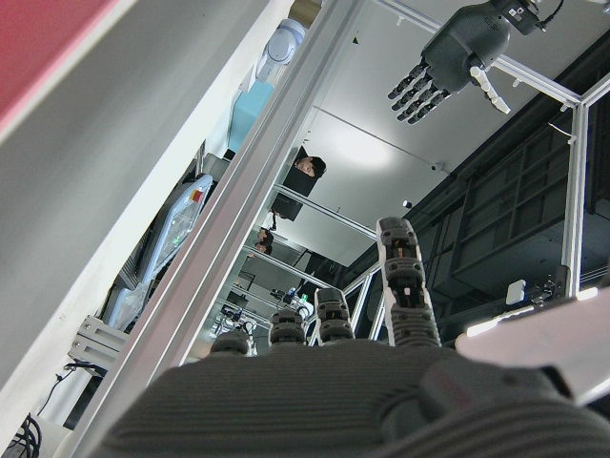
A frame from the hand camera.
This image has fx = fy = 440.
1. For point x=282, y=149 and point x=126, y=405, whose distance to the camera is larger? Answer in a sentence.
Point x=282, y=149 is further away.
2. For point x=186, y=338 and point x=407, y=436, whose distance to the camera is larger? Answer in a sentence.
Point x=186, y=338 is further away.
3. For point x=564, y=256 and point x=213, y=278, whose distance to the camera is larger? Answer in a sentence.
Point x=564, y=256 is further away.
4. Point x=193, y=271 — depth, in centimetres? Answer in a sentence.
I'd say 32.6 centimetres.
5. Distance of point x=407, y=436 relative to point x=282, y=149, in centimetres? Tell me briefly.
Estimated: 34.0 centimetres.
